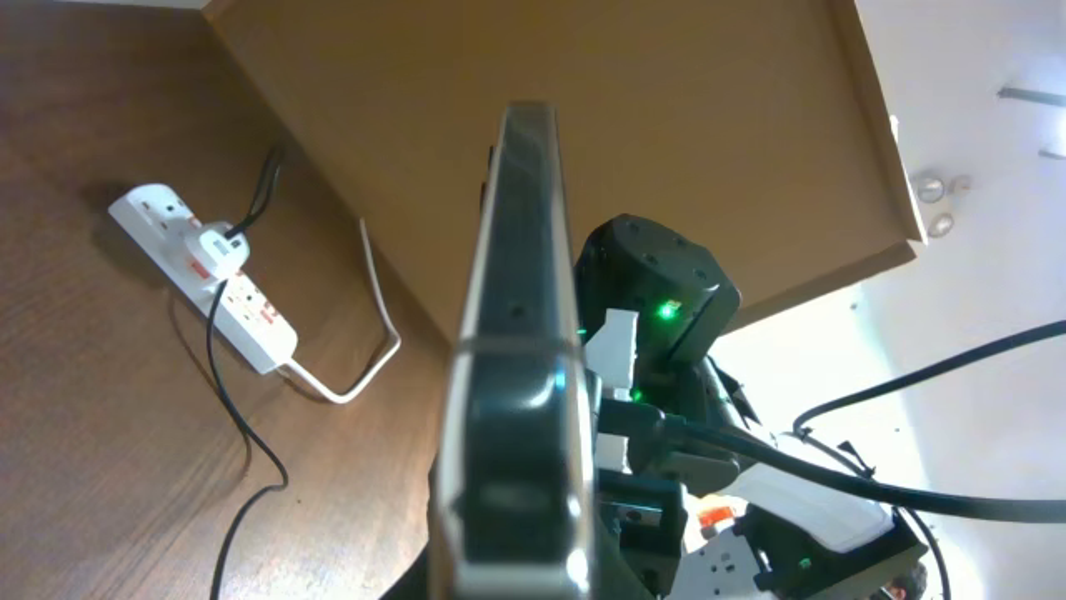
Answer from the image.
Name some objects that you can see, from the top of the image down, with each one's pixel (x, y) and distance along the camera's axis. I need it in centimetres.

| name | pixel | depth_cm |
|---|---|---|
| brown cardboard box | [755, 130] | 79.8 |
| white power strip | [155, 217] | 49.1 |
| white power plug | [197, 257] | 47.7 |

